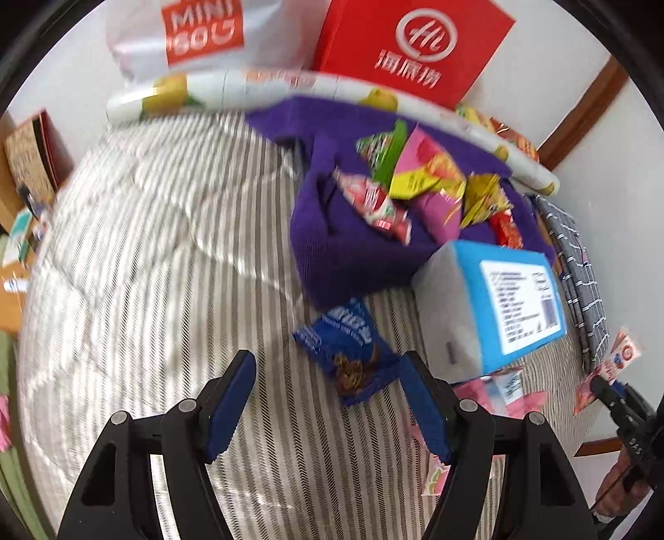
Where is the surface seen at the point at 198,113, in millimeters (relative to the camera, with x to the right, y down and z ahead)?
(-147, -200, 212)

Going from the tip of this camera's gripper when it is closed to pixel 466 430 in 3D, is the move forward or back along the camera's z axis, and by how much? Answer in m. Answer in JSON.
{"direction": "back", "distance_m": 0.071}

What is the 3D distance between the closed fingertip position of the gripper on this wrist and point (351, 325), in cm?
3.0

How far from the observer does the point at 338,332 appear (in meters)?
0.150

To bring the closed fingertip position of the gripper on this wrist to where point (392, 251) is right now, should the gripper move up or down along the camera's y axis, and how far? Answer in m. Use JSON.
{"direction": "up", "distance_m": 0.058}

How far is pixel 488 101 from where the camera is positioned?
0.369 meters

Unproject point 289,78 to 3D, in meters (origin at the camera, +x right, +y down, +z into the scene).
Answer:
(-0.041, -0.224, 0.202)

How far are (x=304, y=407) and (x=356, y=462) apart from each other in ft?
0.162

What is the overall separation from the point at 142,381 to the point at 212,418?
3.66 inches

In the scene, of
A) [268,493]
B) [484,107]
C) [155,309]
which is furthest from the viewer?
[484,107]

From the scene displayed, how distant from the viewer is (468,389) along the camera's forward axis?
0.146 meters

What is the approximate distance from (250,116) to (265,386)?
0.887ft

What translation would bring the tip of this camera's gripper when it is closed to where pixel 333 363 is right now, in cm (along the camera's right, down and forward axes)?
(0.4, 0.9, 1.4)

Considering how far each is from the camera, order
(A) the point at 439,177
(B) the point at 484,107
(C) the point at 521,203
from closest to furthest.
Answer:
(A) the point at 439,177 < (C) the point at 521,203 < (B) the point at 484,107

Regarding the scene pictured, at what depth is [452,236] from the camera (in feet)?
0.625

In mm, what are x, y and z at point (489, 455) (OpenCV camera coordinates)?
(43, 44, 47)

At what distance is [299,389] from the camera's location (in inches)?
5.70

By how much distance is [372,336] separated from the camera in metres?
0.155

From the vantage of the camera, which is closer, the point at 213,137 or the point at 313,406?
the point at 313,406

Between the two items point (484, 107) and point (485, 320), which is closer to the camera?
point (485, 320)

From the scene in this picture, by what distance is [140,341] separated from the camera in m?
0.126

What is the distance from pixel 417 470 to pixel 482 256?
155 mm

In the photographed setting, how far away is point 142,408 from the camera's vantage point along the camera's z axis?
0.111 meters

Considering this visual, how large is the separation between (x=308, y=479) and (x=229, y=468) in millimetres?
47

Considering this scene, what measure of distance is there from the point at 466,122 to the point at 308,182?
30.6 centimetres

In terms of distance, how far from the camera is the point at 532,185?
39.1cm
